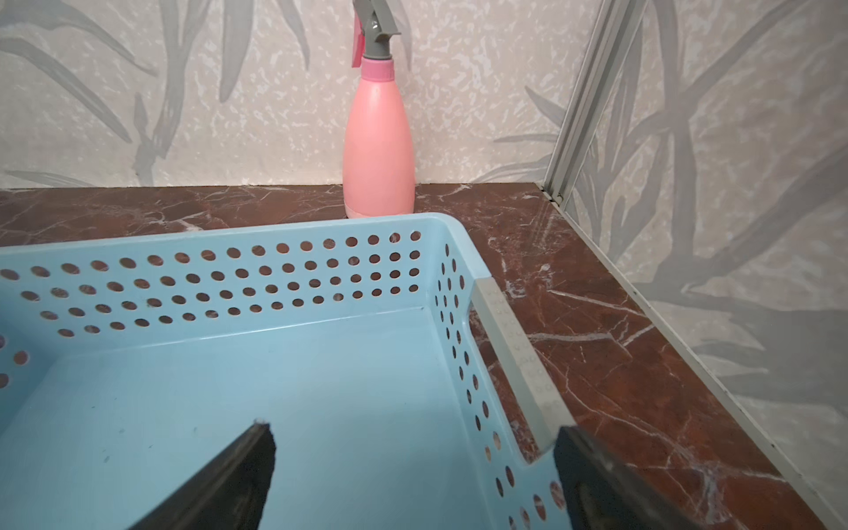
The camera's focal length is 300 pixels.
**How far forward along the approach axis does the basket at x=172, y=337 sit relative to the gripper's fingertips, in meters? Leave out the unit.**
0.114

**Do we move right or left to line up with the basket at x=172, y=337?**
left

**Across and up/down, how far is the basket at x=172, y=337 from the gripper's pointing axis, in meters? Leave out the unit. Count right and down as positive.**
[-0.183, 0.056]

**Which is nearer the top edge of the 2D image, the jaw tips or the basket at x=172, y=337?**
the basket at x=172, y=337

